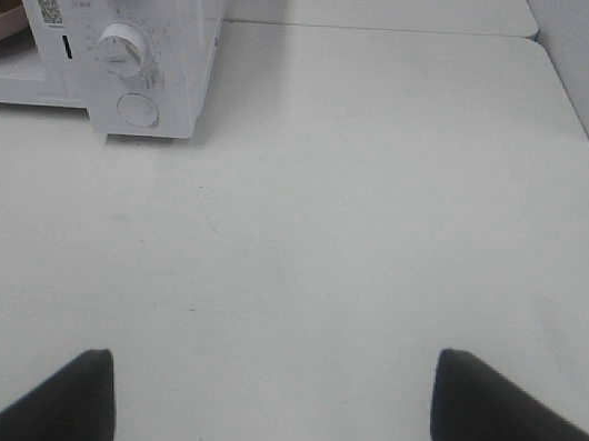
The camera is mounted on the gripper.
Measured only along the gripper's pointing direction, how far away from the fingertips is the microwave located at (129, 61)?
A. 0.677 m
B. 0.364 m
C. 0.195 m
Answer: B
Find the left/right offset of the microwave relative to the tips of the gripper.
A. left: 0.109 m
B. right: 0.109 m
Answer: A
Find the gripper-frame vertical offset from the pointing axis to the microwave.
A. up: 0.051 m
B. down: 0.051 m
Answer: A
